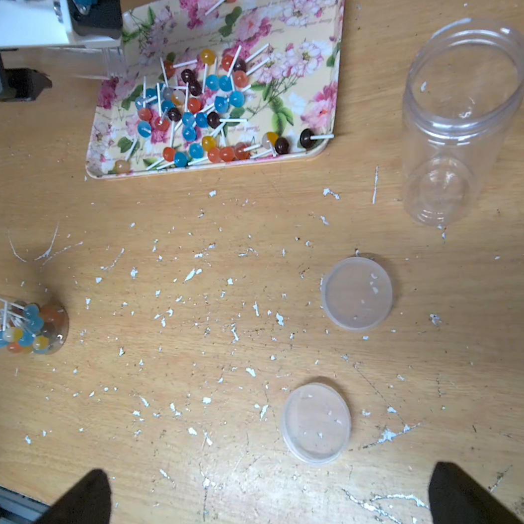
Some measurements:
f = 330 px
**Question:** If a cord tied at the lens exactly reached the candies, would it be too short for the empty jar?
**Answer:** no

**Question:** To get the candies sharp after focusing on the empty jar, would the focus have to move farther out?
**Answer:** yes

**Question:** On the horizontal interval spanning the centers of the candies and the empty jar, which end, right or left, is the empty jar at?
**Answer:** right

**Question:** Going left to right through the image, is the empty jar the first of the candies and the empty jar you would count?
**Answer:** no

